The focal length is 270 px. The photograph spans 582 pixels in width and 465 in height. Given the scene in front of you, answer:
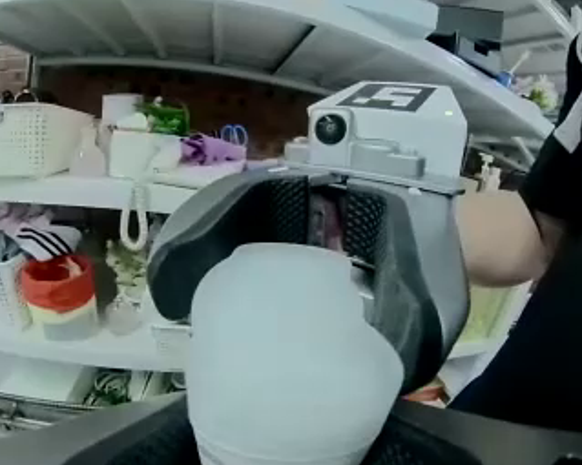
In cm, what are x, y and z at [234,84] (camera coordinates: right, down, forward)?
(-22.5, -61.4, 105.8)

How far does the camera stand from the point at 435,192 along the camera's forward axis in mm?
118

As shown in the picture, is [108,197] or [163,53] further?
[163,53]

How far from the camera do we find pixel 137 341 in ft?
2.086

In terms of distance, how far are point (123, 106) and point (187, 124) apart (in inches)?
7.86

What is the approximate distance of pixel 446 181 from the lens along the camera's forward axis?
0.125 metres

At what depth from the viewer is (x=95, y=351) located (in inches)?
22.17

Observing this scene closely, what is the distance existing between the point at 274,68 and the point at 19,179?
899mm

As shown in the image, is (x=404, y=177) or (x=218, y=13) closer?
(x=404, y=177)

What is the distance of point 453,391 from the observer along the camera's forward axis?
3.646 ft

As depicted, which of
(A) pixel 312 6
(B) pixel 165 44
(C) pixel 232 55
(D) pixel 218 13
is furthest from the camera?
(C) pixel 232 55

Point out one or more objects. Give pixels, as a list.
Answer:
- tub (287, 374)

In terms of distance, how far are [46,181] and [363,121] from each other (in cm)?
59.4

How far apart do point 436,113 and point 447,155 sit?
22 mm

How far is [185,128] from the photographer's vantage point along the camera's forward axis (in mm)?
638

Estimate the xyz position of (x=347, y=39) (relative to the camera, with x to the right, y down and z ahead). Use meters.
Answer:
(0.138, -0.462, 0.587)

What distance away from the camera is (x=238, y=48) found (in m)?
0.789

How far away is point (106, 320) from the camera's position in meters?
0.666
